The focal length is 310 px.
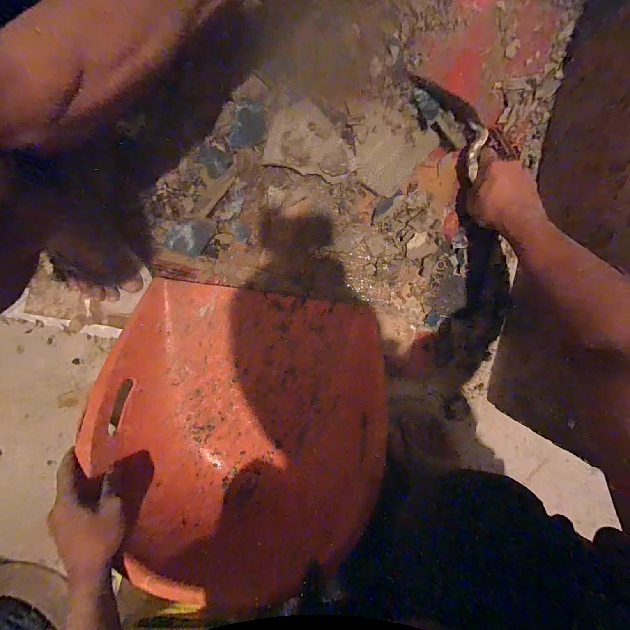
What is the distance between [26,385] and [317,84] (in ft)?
2.462

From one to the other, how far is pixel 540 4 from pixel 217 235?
2.136 feet

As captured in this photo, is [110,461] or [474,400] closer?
[110,461]

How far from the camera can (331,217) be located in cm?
52.5

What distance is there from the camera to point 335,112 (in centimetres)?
51.2

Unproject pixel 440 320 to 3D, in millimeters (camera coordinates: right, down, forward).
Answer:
(225, 10, 555)

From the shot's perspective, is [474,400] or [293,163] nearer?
[293,163]

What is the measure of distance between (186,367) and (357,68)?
577mm

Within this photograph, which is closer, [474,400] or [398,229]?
[398,229]

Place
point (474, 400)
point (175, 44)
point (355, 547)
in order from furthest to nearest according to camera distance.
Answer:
point (474, 400) > point (355, 547) > point (175, 44)

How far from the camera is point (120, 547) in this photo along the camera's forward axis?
39.7cm

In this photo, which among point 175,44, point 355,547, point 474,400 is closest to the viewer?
point 175,44

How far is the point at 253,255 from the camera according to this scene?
0.535 meters

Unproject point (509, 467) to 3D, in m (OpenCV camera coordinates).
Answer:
(0.407, 0.319, 0.646)

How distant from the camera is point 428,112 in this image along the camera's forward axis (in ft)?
1.625

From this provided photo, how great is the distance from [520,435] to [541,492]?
11.7 centimetres

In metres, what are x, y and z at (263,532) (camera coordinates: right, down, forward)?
(-0.085, 0.359, 0.511)

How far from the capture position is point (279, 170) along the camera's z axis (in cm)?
50.3

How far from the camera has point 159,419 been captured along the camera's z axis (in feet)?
1.727

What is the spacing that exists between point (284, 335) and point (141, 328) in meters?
0.234

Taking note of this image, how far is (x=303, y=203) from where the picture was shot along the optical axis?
52.2 centimetres

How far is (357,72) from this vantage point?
50.7 cm

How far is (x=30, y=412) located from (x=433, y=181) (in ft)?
2.762
